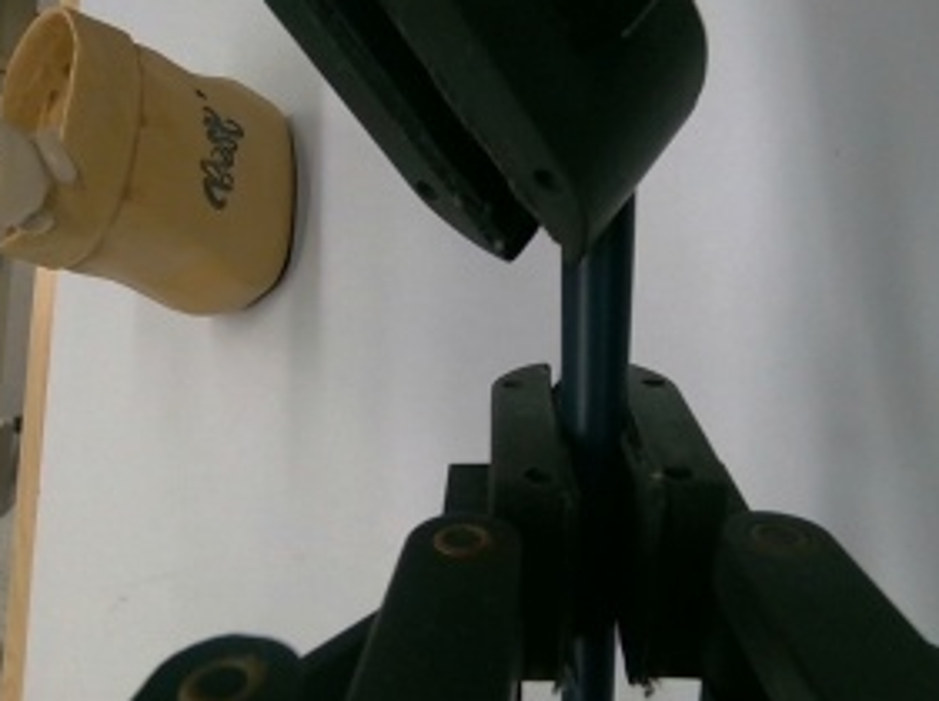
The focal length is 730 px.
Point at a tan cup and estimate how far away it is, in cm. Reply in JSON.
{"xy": [152, 161], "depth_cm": 21.6}
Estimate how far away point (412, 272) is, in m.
0.22
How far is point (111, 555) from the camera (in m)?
0.32
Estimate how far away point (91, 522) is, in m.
0.33
